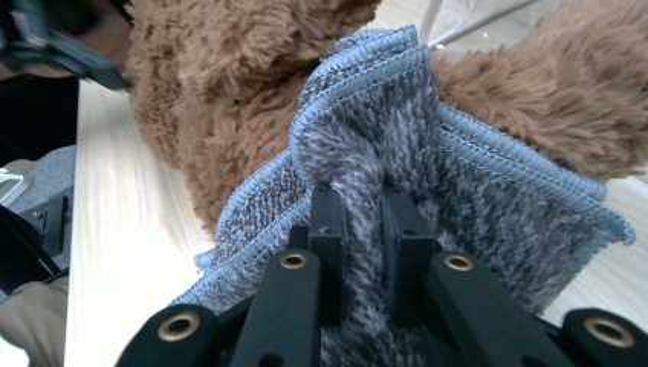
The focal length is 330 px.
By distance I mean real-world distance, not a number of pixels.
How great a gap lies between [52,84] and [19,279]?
2.936 ft

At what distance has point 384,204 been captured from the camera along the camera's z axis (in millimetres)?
87

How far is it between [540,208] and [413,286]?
46 mm

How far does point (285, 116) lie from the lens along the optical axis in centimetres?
14.1

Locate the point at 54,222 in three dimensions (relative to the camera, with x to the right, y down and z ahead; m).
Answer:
(-0.995, 0.144, 1.216)

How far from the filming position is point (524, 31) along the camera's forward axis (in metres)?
0.339

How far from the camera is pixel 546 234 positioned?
9.3 centimetres

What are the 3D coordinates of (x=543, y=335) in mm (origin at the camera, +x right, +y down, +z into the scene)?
(33, 23, 49)

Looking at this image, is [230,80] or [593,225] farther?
[230,80]

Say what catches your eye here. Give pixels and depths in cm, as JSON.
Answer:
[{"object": "grey cloth", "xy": [489, 190], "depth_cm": 9.2}]

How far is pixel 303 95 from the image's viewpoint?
0.316 feet

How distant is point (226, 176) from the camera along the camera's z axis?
161 millimetres

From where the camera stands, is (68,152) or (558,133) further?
(68,152)

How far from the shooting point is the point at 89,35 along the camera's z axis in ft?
0.849

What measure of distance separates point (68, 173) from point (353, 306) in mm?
1768

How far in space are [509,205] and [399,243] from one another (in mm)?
42

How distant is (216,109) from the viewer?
161mm

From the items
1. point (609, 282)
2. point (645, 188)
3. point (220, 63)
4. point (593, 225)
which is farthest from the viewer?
point (645, 188)
